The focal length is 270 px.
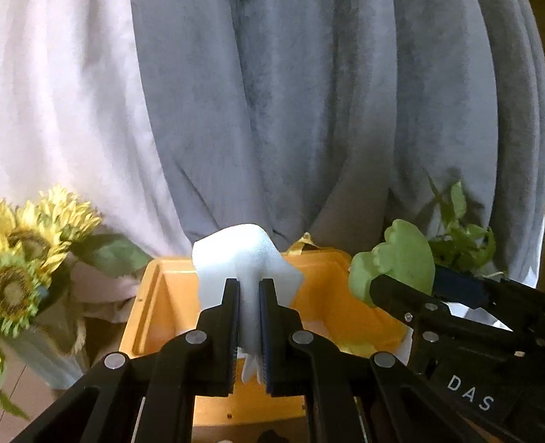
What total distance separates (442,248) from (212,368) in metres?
0.33

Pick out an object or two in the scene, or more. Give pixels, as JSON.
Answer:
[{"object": "sunflower bouquet", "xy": [6, 263]}]

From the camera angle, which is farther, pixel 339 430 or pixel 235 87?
pixel 235 87

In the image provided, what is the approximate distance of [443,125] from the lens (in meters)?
0.30

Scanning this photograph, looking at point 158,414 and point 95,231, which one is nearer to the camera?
point 158,414

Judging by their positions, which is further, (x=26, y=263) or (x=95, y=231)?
(x=95, y=231)

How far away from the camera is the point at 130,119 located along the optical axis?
309 millimetres

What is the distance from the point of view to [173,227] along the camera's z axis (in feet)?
1.29

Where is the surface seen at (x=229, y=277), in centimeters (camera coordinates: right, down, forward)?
(-2.2, 2.9, 13.2)

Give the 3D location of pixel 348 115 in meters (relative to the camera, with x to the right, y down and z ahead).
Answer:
(0.094, -0.127, 0.292)

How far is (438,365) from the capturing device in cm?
6.8

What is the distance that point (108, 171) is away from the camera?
0.28 meters

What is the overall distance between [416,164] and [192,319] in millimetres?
420

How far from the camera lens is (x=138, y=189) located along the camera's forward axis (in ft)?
1.04

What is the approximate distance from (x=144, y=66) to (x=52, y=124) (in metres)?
0.15

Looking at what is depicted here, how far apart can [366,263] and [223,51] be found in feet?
0.81

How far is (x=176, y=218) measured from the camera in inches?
15.93

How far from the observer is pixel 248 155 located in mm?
302
